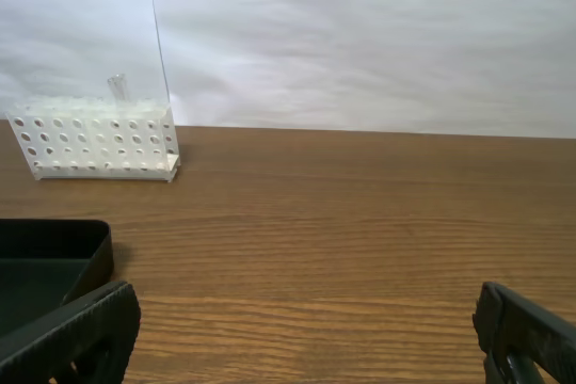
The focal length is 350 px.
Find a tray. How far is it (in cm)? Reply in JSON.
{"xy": [37, 260], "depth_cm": 33.2}
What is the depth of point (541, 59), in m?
0.558
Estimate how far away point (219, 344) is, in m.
0.270
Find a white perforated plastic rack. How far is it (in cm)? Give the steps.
Position in the image: (88, 138)
Opposite edges: (16, 137), (176, 140)
Size in the image = √((176 - 16)² + (140 - 137)²) = 160 px
Real size ≈ 19.1 cm
Depth = focal length · real size / size in the image = 350 · 19.1 / 160 = 41.8 cm
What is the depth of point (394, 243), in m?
0.377
